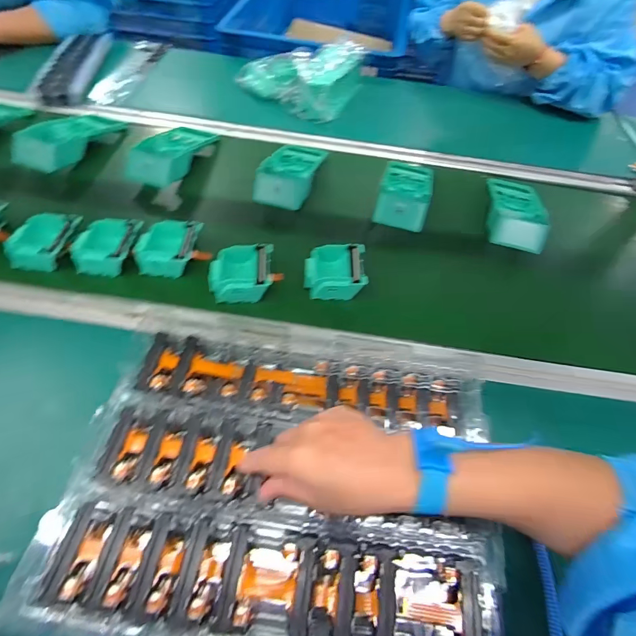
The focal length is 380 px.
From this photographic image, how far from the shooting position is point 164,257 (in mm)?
543

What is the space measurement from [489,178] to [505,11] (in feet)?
1.490

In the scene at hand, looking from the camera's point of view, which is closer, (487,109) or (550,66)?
(550,66)

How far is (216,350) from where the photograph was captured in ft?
1.445

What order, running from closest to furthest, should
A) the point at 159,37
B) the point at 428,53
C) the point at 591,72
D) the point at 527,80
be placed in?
1. the point at 591,72
2. the point at 527,80
3. the point at 428,53
4. the point at 159,37

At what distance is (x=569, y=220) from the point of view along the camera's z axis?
0.691 metres

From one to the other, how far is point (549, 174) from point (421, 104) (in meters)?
0.448

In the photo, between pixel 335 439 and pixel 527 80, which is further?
pixel 527 80

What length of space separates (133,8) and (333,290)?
168.0cm

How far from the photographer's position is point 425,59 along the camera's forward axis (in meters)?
0.987

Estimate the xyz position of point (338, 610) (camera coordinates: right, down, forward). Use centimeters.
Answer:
(1.8, 22.4, 31.9)

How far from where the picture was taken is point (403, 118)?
1.015 m

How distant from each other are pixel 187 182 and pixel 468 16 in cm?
79.0

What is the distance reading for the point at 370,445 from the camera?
0.296 m

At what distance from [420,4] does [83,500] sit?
1302mm

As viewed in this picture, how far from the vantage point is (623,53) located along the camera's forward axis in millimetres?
795

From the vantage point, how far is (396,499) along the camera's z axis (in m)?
0.282

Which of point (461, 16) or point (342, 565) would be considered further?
point (461, 16)

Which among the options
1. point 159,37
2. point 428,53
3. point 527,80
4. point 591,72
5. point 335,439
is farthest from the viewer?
point 159,37

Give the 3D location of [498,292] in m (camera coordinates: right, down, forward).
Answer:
(0.439, -0.062, 0.899)

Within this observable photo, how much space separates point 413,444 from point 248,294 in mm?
304

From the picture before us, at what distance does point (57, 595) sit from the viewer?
0.324 metres

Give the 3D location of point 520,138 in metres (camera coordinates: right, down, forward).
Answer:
(0.574, -0.507, 1.005)
